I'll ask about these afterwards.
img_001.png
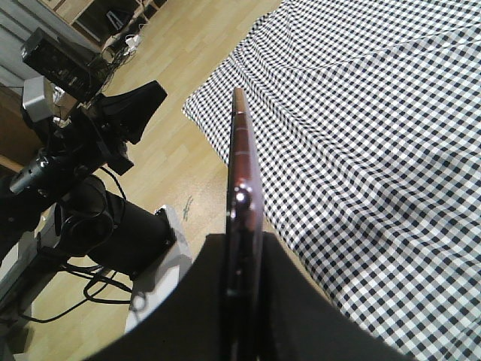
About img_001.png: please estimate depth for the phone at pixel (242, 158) 113mm
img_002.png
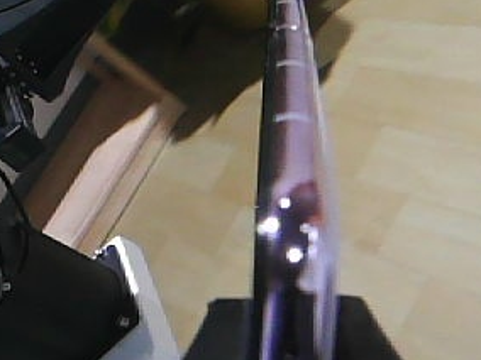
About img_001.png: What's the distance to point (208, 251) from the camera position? 107mm
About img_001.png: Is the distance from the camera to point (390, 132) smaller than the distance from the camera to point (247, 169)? No
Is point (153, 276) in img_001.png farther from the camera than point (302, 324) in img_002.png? Yes
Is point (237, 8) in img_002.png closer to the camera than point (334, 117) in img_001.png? No
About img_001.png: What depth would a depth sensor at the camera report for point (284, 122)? 966mm
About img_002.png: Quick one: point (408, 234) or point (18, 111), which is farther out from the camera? Point (408, 234)
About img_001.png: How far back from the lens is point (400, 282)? 535mm
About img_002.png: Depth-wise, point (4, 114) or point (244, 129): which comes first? Point (4, 114)
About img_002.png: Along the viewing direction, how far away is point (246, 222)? 1744mm
